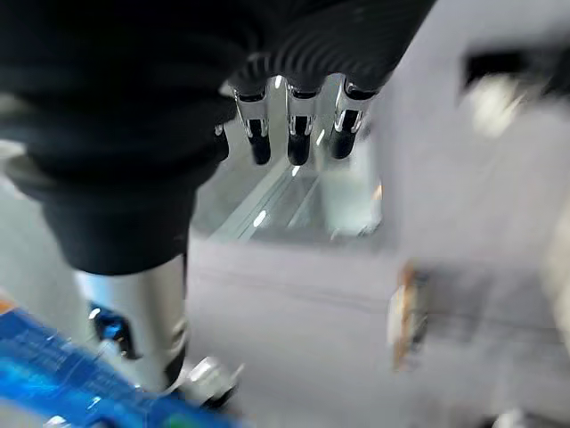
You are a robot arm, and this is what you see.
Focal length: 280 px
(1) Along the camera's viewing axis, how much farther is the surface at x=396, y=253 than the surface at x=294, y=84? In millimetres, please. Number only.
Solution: 547
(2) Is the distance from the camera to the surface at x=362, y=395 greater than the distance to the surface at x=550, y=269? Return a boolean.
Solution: True
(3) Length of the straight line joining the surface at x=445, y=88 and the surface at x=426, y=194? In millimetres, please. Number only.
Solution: 195
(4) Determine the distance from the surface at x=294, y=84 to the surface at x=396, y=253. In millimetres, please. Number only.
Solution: 634
